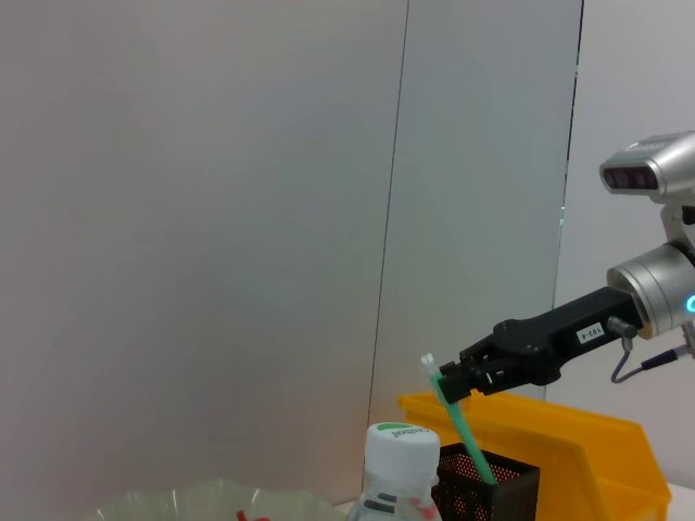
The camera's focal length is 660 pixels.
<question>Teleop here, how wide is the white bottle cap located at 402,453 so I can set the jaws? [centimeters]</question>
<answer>roughly 3.1 centimeters</answer>
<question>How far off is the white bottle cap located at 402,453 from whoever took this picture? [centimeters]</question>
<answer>roughly 27.6 centimeters</answer>
